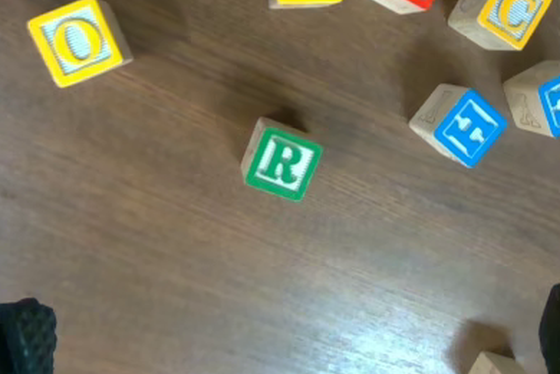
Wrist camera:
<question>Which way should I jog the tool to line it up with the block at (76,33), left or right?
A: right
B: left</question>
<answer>B</answer>
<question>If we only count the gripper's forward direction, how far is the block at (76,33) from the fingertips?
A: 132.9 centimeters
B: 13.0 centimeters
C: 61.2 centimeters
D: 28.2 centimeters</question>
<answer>B</answer>
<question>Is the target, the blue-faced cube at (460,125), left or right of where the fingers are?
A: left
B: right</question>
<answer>B</answer>
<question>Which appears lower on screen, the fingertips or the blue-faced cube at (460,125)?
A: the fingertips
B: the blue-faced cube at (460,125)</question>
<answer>A</answer>
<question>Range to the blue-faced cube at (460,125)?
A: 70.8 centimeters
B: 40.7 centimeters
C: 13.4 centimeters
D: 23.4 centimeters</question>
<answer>D</answer>
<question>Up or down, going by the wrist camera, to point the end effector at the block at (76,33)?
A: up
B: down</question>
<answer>A</answer>
